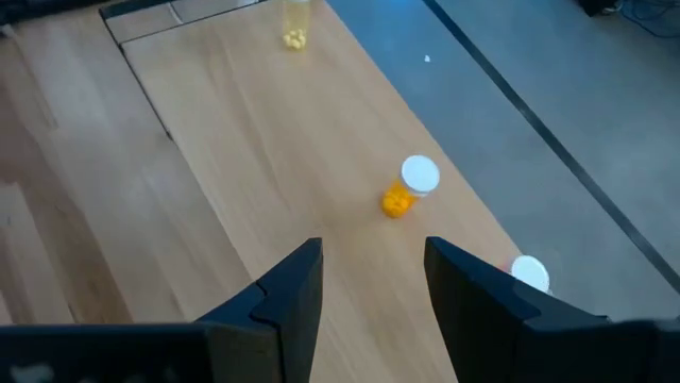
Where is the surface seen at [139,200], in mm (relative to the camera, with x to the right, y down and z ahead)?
(-235, 10, 388)

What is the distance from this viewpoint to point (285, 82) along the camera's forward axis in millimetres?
310

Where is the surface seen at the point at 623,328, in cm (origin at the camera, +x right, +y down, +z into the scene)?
(3.2, 1.6, 4.0)

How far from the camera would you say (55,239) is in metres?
0.357

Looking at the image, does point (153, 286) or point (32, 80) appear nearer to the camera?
point (153, 286)

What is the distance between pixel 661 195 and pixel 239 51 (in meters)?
2.164

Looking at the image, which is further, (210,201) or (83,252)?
(83,252)

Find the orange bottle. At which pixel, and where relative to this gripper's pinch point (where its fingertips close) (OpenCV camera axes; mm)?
(407, 188), offset (29, -20, 117)

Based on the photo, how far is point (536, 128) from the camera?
1.702 m

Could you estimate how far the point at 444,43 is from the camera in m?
1.801

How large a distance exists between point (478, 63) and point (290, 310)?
199.1 cm

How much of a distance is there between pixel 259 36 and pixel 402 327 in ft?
0.927

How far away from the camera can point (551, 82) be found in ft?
6.057

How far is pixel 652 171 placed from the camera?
174.5 cm

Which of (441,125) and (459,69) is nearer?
(441,125)

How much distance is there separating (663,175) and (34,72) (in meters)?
2.408

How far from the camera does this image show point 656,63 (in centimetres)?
209.4

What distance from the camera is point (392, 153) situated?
30.5cm
